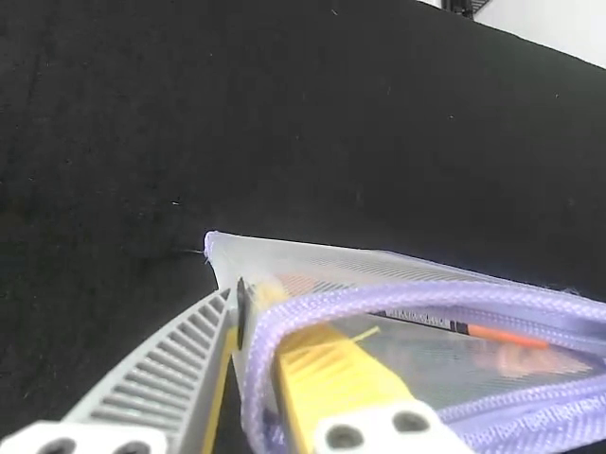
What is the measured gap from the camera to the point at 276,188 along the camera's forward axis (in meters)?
0.310

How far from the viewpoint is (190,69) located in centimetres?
32.2

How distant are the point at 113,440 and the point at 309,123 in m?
0.284

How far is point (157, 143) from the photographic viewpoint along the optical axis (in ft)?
0.987

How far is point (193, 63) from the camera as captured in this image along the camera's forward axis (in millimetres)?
323

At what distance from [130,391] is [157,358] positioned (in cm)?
1.1

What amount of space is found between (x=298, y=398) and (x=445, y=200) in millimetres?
276

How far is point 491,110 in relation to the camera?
0.361 m

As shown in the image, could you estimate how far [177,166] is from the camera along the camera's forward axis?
0.298m

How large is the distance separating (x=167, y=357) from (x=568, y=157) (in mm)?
377

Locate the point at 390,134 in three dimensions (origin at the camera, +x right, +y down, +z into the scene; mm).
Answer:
(69, -75, 339)

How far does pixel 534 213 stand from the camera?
13.57 inches

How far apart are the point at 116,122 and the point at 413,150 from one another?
0.220 m

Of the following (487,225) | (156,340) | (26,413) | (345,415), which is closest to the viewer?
(345,415)

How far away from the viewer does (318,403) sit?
8.6 centimetres

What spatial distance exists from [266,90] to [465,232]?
0.188 metres

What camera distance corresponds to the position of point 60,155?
0.926 ft

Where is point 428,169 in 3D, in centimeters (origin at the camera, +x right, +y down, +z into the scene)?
(9.8, -4.7, 33.7)

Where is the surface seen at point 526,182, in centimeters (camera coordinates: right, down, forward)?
(18.3, -3.8, 35.2)

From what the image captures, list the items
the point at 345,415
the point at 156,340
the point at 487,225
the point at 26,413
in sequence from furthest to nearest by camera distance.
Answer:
the point at 487,225, the point at 26,413, the point at 156,340, the point at 345,415

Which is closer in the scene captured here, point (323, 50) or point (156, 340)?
point (156, 340)

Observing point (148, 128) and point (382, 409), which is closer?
point (382, 409)
